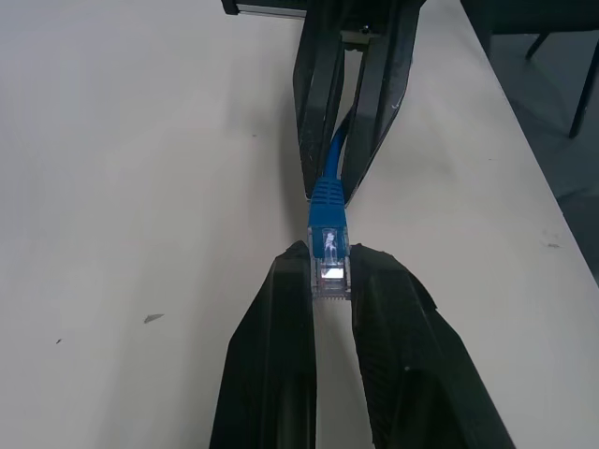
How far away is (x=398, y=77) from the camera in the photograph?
11.0 centimetres

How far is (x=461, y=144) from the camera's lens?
0.18m

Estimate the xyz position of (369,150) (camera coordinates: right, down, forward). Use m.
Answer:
(0.021, -0.022, 0.109)

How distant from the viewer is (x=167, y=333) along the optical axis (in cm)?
13.3

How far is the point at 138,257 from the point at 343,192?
0.09m

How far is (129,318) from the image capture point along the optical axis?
0.449ft

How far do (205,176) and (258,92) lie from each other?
6.8 cm

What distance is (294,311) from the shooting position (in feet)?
0.23

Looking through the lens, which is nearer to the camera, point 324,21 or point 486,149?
point 324,21

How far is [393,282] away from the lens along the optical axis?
7.7cm

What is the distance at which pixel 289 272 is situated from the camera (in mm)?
82

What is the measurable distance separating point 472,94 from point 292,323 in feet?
0.63

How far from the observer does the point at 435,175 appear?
17.1cm

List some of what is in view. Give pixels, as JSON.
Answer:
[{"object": "clear plug", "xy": [328, 271]}]

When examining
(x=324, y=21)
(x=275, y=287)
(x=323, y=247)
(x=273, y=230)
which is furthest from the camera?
(x=273, y=230)

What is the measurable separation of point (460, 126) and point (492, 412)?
0.17 m

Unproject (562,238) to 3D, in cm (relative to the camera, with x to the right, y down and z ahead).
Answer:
(10.8, 0.5, 15.0)
